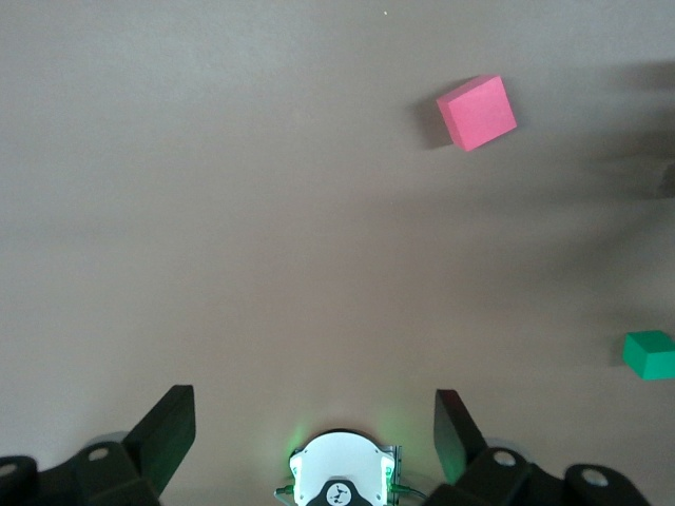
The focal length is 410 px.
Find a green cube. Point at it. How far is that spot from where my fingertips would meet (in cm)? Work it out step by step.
Where the fingertips would meet: pixel (315, 412), depth: about 16.4 cm
Green cube: pixel (650, 354), depth: about 58.0 cm
Forward = object depth - fingertip depth = 58.0 - 16.4 = 41.6 cm
Right of the fingertips: about 45.4 cm
Down from the fingertips: about 7.7 cm
Total distance = sqrt(forward^2 + right^2 + down^2) = sqrt(41.6^2 + 45.4^2 + 7.7^2) = 62.1 cm
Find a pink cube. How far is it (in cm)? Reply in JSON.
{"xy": [478, 112], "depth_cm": 43.9}
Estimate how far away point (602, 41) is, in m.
0.460
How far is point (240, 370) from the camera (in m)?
0.663
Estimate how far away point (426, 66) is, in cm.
47.5
